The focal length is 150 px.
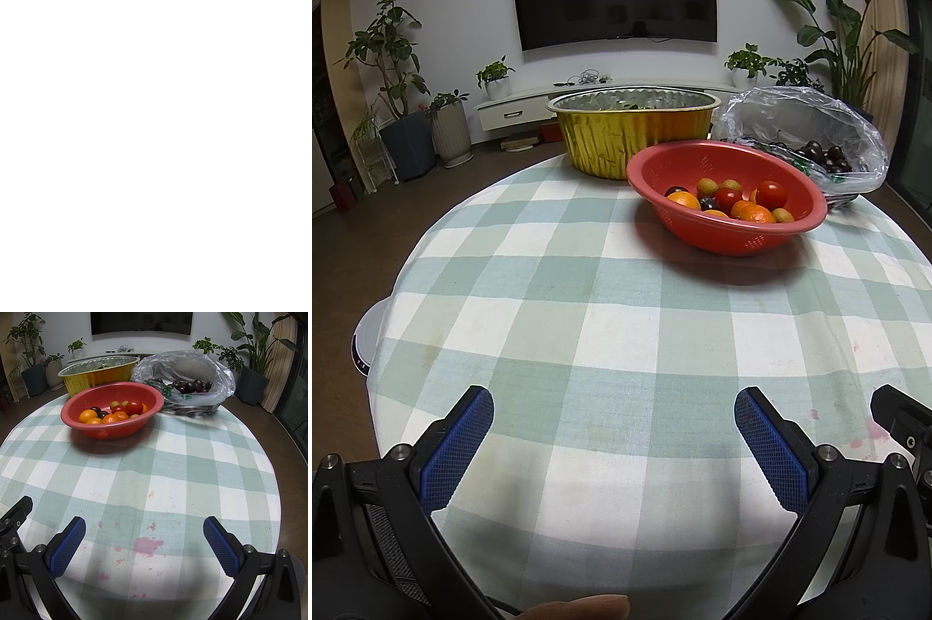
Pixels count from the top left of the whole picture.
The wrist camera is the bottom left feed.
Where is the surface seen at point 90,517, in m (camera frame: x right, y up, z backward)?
(-0.081, -0.064, -0.164)

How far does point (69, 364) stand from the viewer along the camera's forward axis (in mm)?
1395

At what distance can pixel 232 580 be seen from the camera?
119 millimetres

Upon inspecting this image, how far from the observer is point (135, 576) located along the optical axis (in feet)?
0.41

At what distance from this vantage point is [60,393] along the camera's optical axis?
1535 mm

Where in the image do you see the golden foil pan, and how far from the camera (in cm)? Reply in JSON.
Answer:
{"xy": [96, 376], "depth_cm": 27.6}

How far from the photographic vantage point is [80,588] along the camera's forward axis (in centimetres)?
10.5

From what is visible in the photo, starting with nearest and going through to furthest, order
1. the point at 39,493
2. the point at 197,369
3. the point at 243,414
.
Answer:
1. the point at 39,493
2. the point at 197,369
3. the point at 243,414

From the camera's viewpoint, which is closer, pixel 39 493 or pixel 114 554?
pixel 114 554

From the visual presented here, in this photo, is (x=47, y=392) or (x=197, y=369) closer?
(x=197, y=369)

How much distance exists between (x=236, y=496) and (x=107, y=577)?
0.698 feet

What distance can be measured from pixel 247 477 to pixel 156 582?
22.8 cm

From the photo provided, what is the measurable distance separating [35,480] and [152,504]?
7.96 inches

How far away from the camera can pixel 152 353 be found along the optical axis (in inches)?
57.09

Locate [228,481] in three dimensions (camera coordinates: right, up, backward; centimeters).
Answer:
(12.4, -2.3, -21.7)

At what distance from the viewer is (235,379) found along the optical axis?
59.69 inches

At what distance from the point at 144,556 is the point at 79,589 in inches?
3.55

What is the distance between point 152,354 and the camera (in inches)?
56.32
